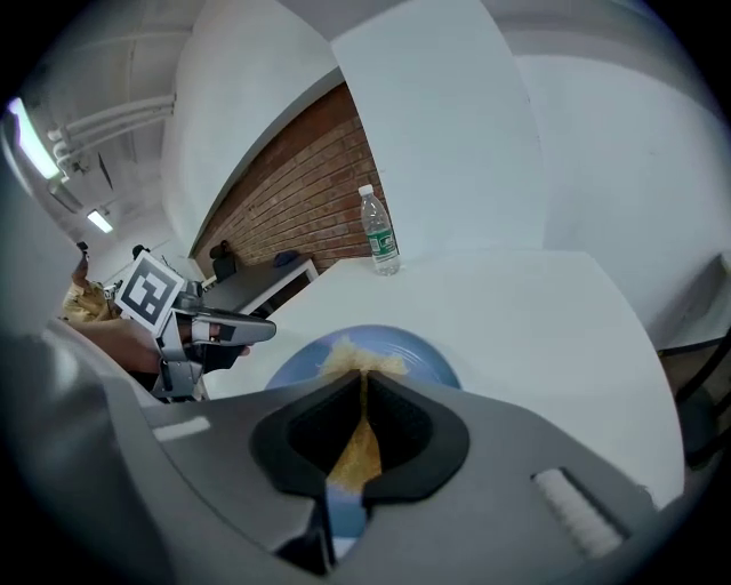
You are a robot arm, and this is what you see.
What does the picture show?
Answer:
A fisheye view from a gripper over a white table, with a plate in front of its jaws, a bottle further back and another gripper device at the left.
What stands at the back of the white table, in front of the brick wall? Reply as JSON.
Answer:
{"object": "clear plastic bottle"}
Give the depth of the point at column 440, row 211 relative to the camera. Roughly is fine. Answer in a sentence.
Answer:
From the look of it, the point at column 440, row 211 is 42 cm from the camera.
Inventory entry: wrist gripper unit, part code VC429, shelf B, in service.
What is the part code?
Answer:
VC429
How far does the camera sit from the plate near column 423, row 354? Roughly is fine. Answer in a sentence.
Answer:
The distance from the camera to the plate near column 423, row 354 comes out to 20 cm.
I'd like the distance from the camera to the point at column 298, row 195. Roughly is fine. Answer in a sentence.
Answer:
The scene depth at the point at column 298, row 195 is 84 cm.
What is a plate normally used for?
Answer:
It is used for holding or serving food.
